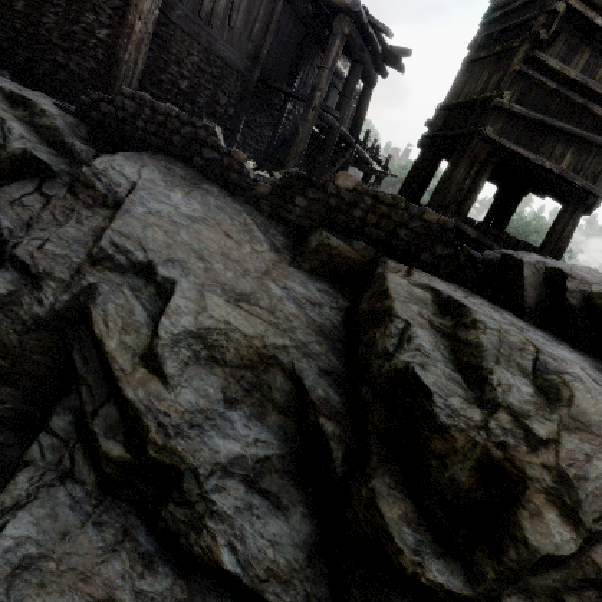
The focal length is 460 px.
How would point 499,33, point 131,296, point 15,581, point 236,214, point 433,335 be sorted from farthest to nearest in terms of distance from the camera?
1. point 499,33
2. point 236,214
3. point 131,296
4. point 433,335
5. point 15,581

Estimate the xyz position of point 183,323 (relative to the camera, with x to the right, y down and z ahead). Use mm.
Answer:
(-1318, 268, 5002)

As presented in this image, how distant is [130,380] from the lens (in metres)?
4.64

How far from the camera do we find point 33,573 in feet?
12.3

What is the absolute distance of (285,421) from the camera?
5.13m

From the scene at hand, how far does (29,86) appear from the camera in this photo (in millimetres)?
10150

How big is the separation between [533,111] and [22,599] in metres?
12.9

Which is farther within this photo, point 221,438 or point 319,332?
point 319,332

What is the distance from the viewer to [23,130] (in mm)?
6838

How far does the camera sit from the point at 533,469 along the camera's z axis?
374 centimetres

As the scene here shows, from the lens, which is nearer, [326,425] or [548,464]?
[548,464]

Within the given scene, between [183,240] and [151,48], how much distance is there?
639 cm

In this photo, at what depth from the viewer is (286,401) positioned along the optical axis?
526cm

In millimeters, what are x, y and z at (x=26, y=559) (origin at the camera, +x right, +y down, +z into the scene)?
(-2459, 2317, 3809)

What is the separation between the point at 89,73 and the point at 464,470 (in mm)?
10241

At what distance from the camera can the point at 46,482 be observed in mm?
4489

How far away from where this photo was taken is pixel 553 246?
12721 mm

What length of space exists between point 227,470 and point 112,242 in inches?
122

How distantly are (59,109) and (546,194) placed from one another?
487 inches

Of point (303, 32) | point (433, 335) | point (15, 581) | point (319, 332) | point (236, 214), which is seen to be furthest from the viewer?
point (303, 32)

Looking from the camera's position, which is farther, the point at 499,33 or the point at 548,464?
the point at 499,33

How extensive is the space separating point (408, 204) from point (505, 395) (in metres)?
3.45

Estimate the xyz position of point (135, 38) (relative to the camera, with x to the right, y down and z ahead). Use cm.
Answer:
(-330, -516, 925)
